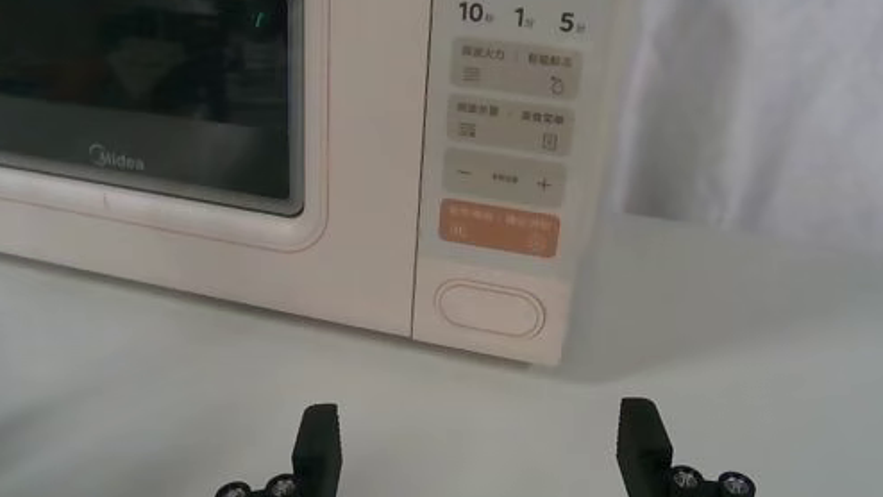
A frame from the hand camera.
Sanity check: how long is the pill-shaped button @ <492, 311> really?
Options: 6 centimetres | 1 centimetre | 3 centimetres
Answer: 6 centimetres
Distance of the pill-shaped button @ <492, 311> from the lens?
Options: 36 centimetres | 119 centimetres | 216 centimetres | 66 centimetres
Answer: 36 centimetres
